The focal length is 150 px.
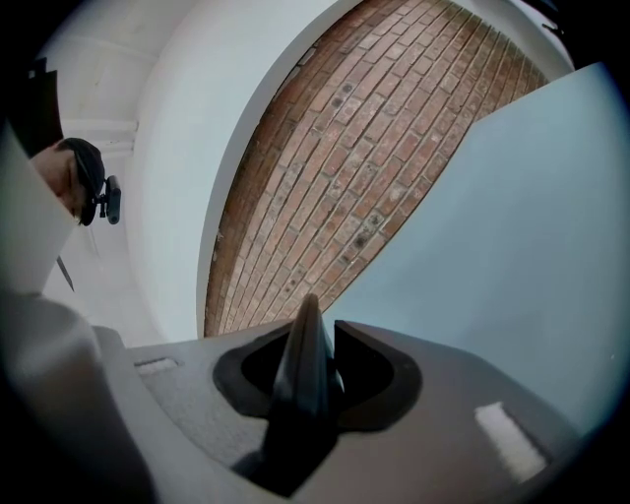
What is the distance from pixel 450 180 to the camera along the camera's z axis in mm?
332

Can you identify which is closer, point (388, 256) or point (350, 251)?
point (388, 256)

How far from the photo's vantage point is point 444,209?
1.148ft

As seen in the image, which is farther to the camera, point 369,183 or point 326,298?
point 326,298

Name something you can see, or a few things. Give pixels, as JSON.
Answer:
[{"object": "calculator", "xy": [303, 359]}]

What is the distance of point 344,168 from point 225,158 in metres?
0.42

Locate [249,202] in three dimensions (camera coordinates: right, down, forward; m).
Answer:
(-0.301, -0.201, 0.606)

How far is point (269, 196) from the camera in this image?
0.57 m

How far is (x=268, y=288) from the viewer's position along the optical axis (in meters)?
0.74

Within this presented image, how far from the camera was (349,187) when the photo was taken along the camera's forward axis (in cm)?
48.6

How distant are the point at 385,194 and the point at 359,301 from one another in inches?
16.28

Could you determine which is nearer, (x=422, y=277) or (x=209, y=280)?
(x=422, y=277)

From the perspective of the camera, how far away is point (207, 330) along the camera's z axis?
118.8 cm

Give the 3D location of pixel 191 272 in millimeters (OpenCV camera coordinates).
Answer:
(-712, 136, 686)

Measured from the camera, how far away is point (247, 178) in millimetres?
572

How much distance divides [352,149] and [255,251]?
23.36 inches

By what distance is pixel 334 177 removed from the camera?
489mm

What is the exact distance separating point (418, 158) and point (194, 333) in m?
1.95
